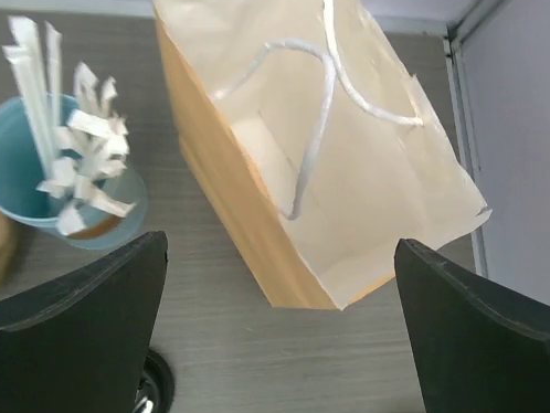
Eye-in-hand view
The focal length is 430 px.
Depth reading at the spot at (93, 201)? Approximately 292 mm.
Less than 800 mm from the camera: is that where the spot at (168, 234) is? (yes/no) Yes.
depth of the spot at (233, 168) Approximately 277 mm.
